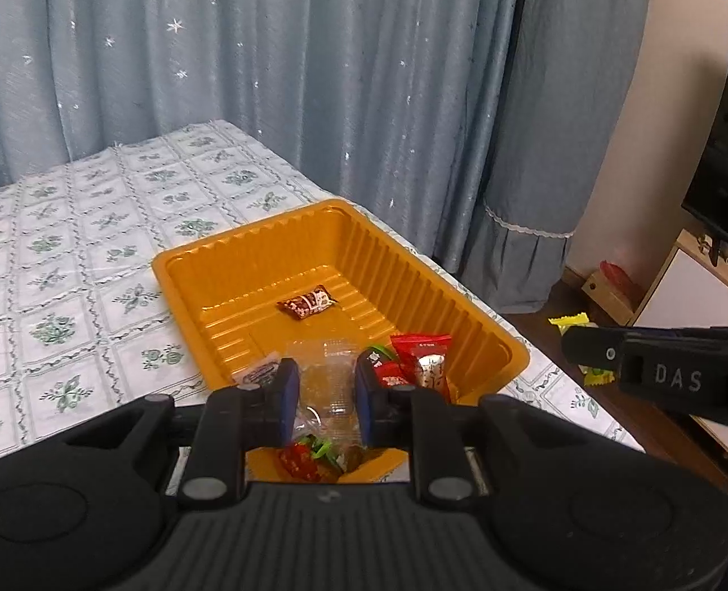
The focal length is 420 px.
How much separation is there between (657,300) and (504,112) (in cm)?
78.8

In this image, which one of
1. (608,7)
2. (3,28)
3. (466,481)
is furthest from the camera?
(608,7)

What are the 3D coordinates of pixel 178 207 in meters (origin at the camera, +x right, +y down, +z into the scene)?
(-0.254, -0.119, 0.530)

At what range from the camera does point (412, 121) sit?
4.137 ft

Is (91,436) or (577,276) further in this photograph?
(577,276)

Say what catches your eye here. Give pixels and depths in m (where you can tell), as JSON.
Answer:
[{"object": "brown wrapper", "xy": [309, 301], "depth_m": 0.409}, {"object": "orange tray", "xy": [249, 253], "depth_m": 0.411}, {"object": "floral tablecloth", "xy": [30, 258], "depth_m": 0.419}, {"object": "clear packet", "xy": [325, 389]}]

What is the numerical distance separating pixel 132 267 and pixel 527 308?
1469 mm

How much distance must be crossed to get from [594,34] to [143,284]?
1.239m

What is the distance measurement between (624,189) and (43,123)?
5.691 ft

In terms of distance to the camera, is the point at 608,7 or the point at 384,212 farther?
the point at 384,212

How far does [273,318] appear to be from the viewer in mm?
407

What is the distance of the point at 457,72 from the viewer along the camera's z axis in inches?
45.14

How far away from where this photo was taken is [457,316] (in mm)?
353

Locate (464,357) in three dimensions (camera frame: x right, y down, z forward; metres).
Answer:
(0.087, 0.054, 0.353)

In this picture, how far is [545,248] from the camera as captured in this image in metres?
1.388

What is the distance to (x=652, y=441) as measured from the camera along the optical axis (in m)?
1.111

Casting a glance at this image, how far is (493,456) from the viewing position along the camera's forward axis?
81mm

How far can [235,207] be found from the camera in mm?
540
